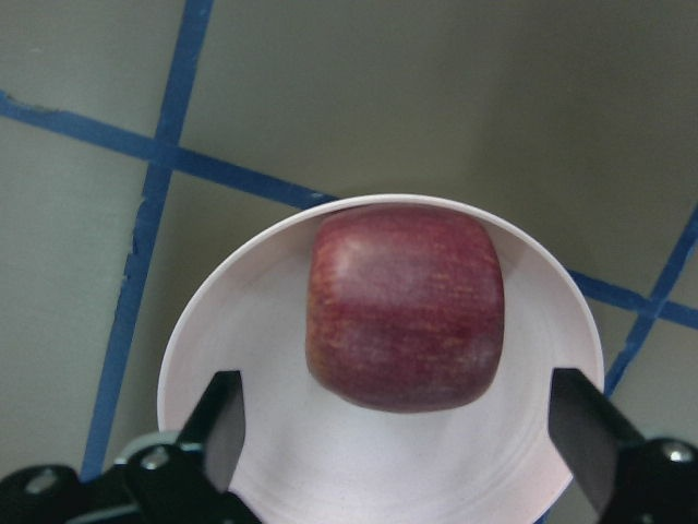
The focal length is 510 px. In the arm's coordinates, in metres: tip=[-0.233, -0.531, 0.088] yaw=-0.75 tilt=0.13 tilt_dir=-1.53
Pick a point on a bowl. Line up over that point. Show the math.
Bowl: pixel (325, 459)
Spot straight below the gripper: (394, 384)
Gap right in the image ≈ -0.024 m
Gap up in the image ≈ -0.087 m
Image right, in the arm's axes = (cos(yaw), sin(yaw)) = (cos(-0.75), sin(-0.75)) = (0.732, -0.682)
Image up, in the arm's axes = (-sin(yaw), cos(yaw)) = (0.682, 0.732)
Move = gap right · image right + gap up · image up = -0.024 · (0.732, -0.682) + (-0.087) · (0.682, 0.732) = (-0.077, -0.047) m
Target = tip + move = (-0.233, -0.531) + (-0.077, -0.047) = (-0.310, -0.578) m
Distance to move = √((-0.077)² + (-0.047)²) = 0.090 m
Lined up already (within 0.02 m)? 0.090 ≥ 0.02, so no
